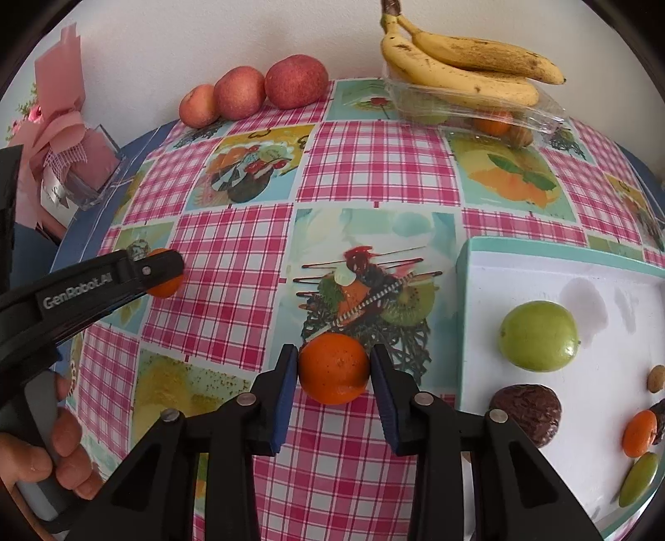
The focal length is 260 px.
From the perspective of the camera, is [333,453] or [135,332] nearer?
[333,453]

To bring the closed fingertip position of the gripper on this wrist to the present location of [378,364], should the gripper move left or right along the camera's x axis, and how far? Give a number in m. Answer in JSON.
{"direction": "right", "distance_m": 0.018}

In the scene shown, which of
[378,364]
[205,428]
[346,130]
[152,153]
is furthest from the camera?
[152,153]

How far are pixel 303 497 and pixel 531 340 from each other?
15.2cm

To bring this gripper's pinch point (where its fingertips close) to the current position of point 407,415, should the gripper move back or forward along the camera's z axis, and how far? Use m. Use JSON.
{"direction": "back", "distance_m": 0.057}

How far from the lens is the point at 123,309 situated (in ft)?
0.617

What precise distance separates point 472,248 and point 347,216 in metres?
0.087

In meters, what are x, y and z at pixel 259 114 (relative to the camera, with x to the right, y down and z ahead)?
(-0.096, -0.228, 0.274)

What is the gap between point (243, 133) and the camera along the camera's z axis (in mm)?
250

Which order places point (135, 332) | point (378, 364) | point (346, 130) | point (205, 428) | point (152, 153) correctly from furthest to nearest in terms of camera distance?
point (152, 153) → point (346, 130) → point (135, 332) → point (378, 364) → point (205, 428)

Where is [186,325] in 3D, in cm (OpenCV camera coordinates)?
(-11.0, 3.0, 16.9)

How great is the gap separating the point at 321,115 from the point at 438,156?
14.3cm

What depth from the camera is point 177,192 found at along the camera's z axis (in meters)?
0.228

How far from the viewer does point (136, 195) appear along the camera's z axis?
10.01 inches

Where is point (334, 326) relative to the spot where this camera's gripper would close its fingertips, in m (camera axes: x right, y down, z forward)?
(0.001, -0.012, 0.022)

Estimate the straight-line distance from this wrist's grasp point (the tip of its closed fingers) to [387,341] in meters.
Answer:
0.034

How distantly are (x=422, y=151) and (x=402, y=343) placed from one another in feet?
0.523

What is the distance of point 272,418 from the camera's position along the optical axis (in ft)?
0.233

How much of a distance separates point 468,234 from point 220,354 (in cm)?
18.6

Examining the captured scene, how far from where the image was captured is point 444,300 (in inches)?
5.65

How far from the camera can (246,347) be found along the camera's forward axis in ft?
0.509

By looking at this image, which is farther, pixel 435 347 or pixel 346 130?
pixel 346 130

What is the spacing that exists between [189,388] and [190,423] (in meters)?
0.103

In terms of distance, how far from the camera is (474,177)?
16.6cm

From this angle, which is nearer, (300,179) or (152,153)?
(300,179)

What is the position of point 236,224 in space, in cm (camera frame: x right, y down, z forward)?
(-7.7, -5.0, 19.2)

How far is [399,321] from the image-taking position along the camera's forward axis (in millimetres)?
145
